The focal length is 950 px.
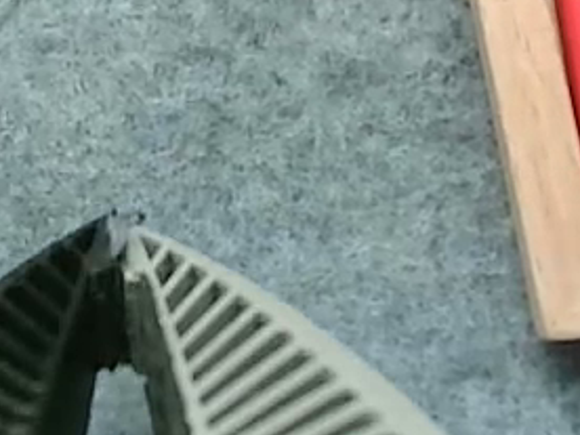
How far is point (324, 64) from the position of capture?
0.149 m

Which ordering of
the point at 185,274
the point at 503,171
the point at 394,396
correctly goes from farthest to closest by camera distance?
the point at 503,171 > the point at 185,274 > the point at 394,396

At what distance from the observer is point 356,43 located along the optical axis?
0.149 meters

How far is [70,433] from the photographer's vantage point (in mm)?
109

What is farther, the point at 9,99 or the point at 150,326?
the point at 9,99

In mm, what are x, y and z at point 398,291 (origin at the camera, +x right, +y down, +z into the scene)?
(16, 11, 145)

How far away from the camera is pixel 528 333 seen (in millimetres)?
142

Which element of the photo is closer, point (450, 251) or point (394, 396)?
point (394, 396)

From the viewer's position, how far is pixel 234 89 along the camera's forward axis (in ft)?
0.494

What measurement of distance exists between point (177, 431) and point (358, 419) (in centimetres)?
2.0

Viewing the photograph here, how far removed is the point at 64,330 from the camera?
11.0 cm

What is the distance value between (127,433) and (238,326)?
4.9 cm

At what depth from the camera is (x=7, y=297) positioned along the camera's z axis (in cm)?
11.2

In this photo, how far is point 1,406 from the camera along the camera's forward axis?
0.318 ft

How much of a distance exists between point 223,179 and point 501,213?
41 millimetres

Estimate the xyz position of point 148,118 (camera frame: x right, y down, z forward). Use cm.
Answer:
(-2.3, -1.6, 15.2)

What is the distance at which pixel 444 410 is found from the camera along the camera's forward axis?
14.2 cm

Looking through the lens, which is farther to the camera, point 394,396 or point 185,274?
point 185,274

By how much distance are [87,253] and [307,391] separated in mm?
42

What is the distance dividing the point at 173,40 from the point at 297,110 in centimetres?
2.4

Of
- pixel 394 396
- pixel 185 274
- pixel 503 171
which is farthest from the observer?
pixel 503 171

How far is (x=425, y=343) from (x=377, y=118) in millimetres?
34

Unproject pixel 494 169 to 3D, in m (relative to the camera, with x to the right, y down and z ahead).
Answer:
(0.030, -0.007, 0.144)
